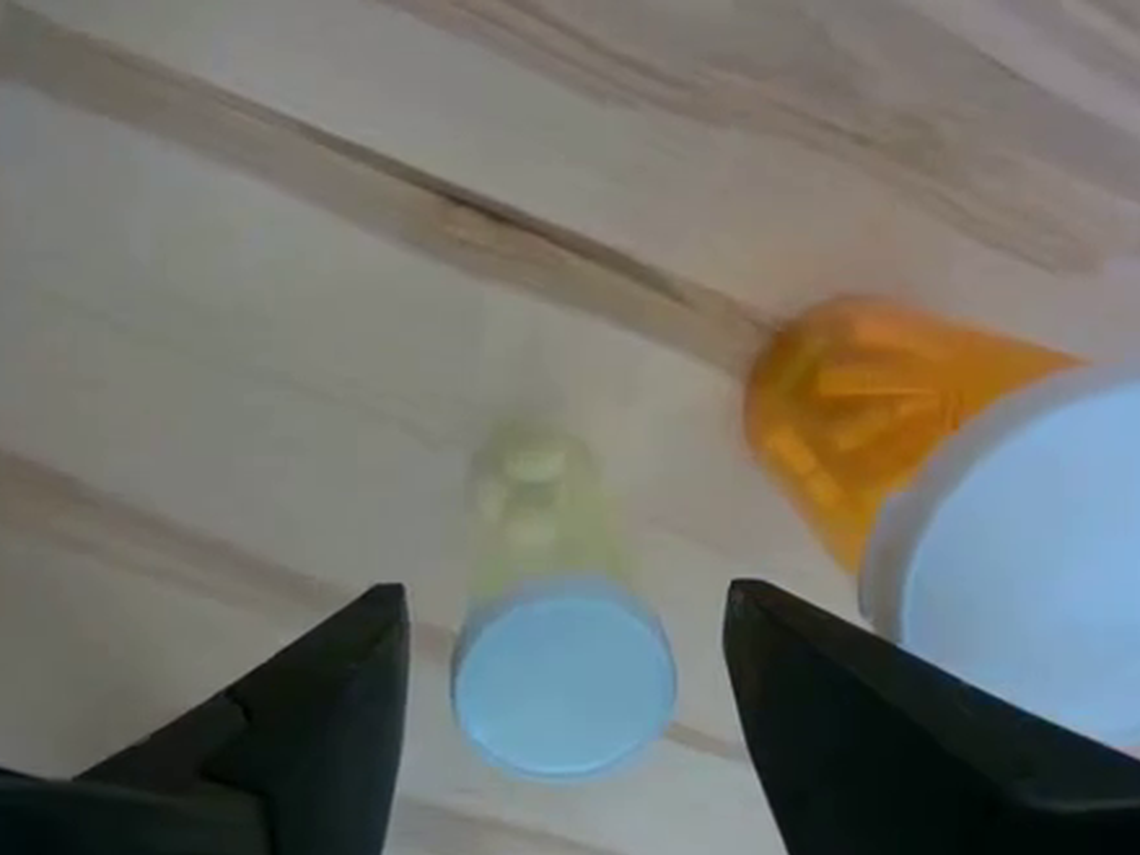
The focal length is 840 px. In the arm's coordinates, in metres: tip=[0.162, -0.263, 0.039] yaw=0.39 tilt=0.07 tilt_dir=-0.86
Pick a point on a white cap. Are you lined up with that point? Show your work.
White cap: at (566, 677)
Spot straight below the gripper: (567, 622)
Gap right in the image ~ -0.001 m
Gap up in the image ~ 0.004 m
Image right, in the arm's axes = (cos(yaw), sin(yaw)) = (cos(0.39), sin(0.39)) = (0.925, 0.380)
Image up, in the arm's axes = (-sin(yaw), cos(yaw)) = (-0.380, 0.925)
Move = gap right * image right + gap up * image up = -0.001 * (0.925, 0.380) + 0.004 * (-0.380, 0.925) = (-0.002, 0.003) m
New position = tip + move = (0.162, -0.263) + (-0.002, 0.003) = (0.160, -0.260) m
Length of the move = sqrt((-0.002)**2 + 0.003**2) = 0.004 m
Lined up (within 0.02 m)? 0.004 < 0.02, so yes
